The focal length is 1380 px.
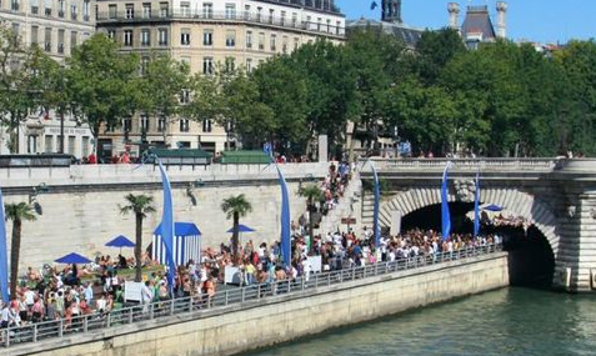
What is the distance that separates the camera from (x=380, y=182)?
7745 cm

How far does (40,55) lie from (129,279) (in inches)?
967

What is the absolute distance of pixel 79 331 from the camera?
43.0 meters

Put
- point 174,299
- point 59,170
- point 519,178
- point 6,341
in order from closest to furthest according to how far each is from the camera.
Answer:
point 6,341, point 174,299, point 59,170, point 519,178

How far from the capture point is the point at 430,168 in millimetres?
77062

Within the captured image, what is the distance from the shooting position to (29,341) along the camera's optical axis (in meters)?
41.1

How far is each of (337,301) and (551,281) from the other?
21.3 meters

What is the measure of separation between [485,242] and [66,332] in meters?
34.1

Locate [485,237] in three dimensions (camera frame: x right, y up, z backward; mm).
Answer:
(10147, -3247, -74433)

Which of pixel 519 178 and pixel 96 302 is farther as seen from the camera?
pixel 519 178

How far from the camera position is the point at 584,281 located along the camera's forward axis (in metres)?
69.8

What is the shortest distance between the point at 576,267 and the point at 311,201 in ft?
47.1

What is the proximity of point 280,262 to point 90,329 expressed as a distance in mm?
17854

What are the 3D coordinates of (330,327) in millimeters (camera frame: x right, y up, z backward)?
(1320, -6097, -56051)

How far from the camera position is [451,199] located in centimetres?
7601

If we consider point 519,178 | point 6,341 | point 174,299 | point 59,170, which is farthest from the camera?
point 519,178

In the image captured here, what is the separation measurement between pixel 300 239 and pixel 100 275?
15103 millimetres

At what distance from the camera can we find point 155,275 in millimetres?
52822

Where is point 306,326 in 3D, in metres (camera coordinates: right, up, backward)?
(0.34, -5.85, -54.27)

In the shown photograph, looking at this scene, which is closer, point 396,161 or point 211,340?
point 211,340

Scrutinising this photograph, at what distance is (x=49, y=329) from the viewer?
138 ft

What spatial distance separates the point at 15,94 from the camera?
236 ft

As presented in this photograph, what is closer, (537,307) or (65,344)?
(65,344)
